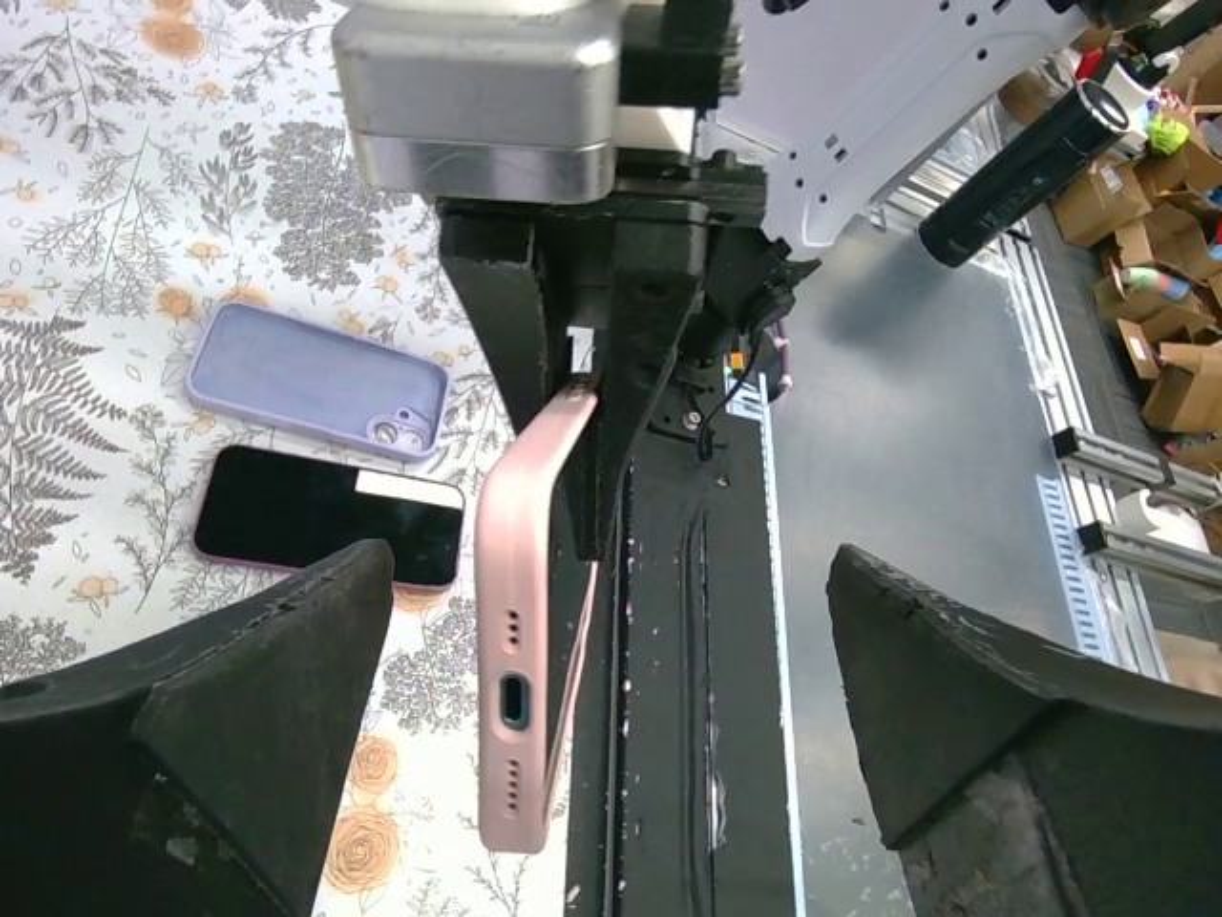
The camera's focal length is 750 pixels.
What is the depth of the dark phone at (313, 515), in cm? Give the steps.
True span ≈ 14.4 cm
Edge pixels: (205, 498), (459, 540)
Span in the image = √((459 - 205)² + (540 - 498)²) = 257 px
Depth = focal length × true span / span in the image = 750 × 14.4 / 257 = 42.0 cm
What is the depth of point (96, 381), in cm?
42.1
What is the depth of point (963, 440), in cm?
73.8
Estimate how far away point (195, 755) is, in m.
0.080
